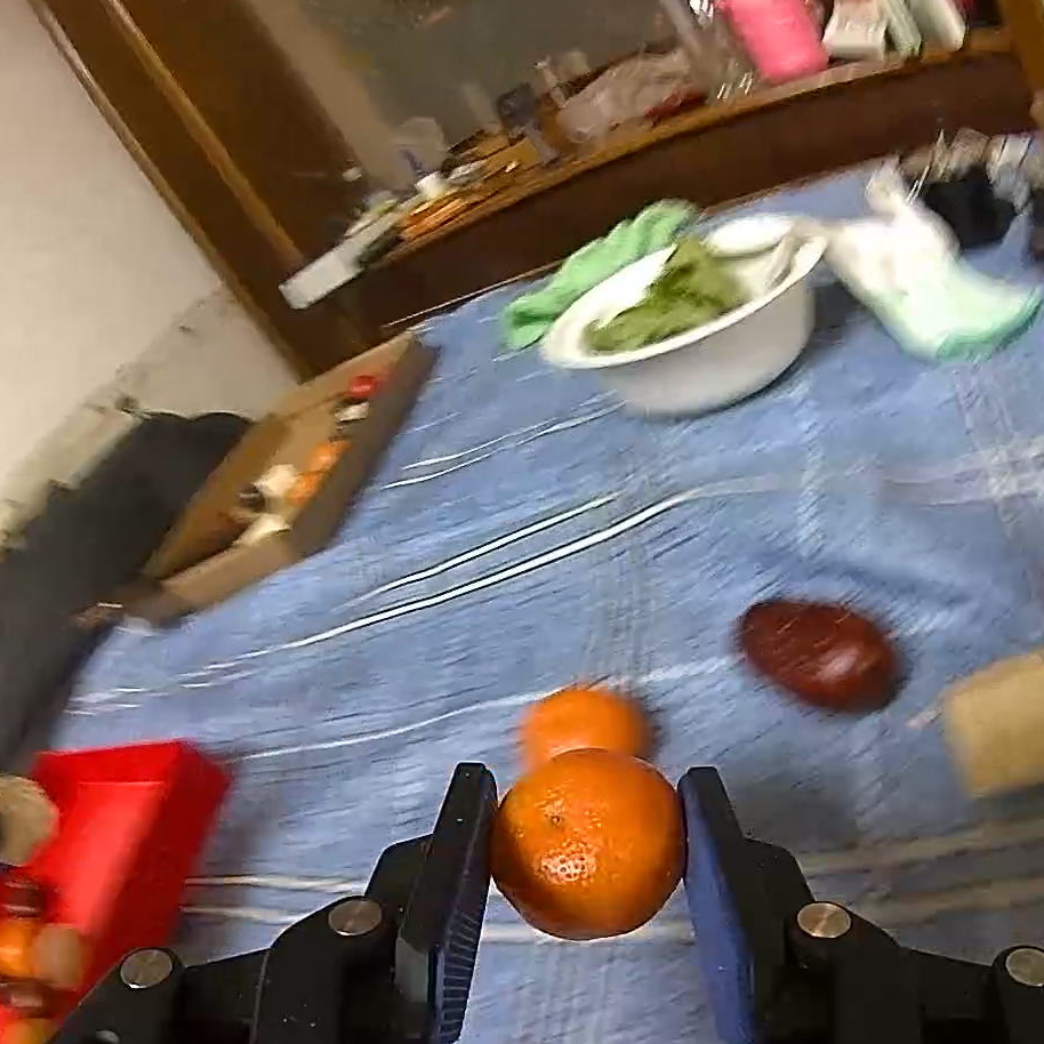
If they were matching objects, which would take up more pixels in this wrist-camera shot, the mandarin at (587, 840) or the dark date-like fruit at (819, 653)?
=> the mandarin
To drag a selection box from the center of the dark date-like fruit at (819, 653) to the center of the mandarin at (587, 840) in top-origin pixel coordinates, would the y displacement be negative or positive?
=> positive
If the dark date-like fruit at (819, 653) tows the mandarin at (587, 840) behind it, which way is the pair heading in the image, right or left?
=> right
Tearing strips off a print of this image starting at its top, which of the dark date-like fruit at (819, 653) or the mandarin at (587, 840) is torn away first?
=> the dark date-like fruit
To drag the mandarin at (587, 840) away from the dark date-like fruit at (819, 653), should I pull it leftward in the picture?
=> yes
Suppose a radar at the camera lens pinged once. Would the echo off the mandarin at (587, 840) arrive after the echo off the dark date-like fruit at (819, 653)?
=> no
